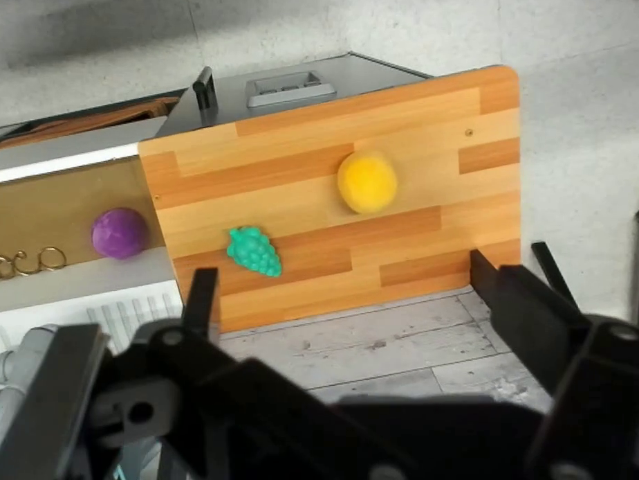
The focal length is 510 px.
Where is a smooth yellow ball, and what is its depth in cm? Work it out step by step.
Pixel: (365, 177)
Opposite edges: (356, 152), (378, 211)
Size in the image = sqrt((378 - 356)^2 + (211 - 152)^2) = 63 px
Actual size ≈ 6.3 cm
Depth = focal length * actual size / size in the image = 510 * 6.3 / 63 = 51.0 cm
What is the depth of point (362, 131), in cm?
52.8
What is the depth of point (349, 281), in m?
0.606
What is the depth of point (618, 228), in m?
1.207
